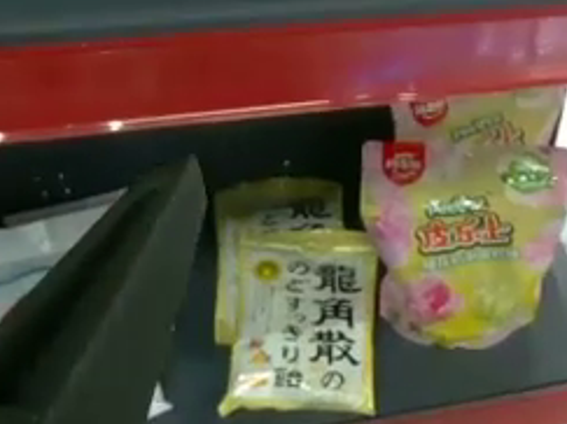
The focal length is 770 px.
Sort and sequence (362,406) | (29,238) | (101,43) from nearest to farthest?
(101,43), (362,406), (29,238)

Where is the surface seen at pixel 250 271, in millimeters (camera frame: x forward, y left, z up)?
(753, 27, -57)

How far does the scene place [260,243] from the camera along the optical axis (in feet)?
2.548

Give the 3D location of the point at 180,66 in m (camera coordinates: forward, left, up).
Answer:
(0.352, 0.043, 0.064)

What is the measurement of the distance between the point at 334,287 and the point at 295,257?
5.2 centimetres

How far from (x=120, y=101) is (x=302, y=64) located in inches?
3.18

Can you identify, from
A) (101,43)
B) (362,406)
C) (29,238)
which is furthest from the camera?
(29,238)

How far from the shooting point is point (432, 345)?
71.7cm

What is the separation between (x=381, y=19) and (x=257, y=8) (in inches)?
2.20

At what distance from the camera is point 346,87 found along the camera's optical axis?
1.187 ft

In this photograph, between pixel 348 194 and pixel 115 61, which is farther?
pixel 348 194

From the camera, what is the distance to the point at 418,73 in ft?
1.189

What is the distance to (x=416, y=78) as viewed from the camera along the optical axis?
0.363 m

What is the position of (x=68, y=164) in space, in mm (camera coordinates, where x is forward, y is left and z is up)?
(824, 207, 47)

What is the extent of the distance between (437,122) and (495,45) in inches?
10.81

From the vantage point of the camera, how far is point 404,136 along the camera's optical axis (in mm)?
636

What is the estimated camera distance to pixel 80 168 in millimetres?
829

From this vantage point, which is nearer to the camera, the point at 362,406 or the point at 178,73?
the point at 178,73

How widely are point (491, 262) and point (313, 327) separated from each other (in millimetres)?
176

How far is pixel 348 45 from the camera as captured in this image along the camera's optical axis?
352 mm

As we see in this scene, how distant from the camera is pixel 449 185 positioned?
615mm

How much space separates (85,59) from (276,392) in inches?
15.97
